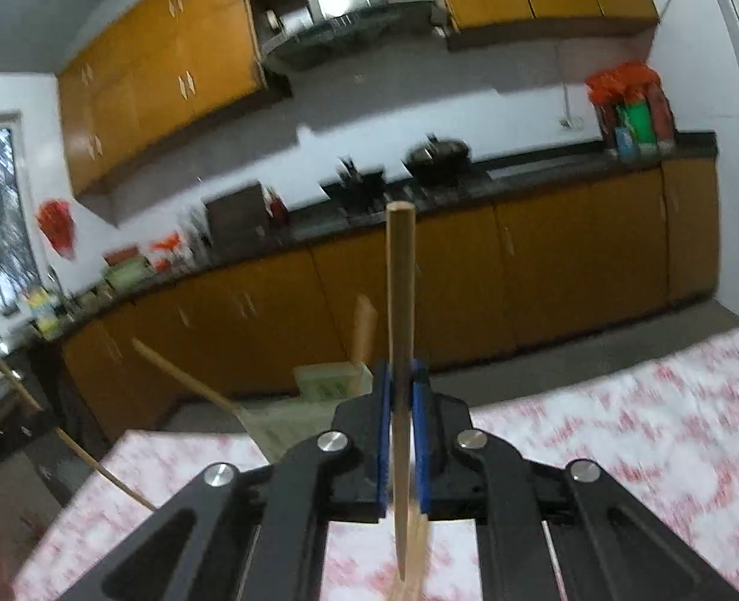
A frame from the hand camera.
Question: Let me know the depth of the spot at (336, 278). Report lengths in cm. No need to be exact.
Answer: 152 centimetres

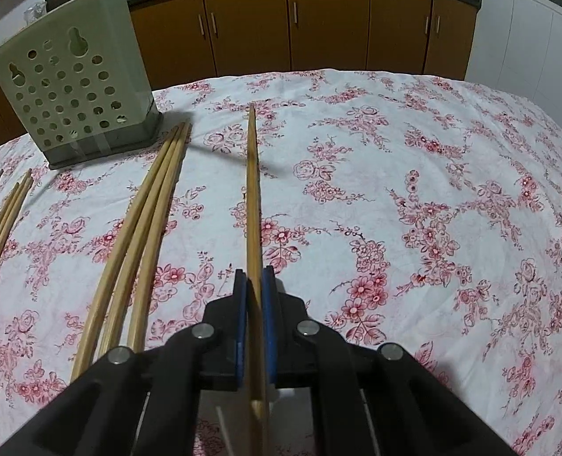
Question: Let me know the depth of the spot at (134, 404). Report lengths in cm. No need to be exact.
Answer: 5 centimetres

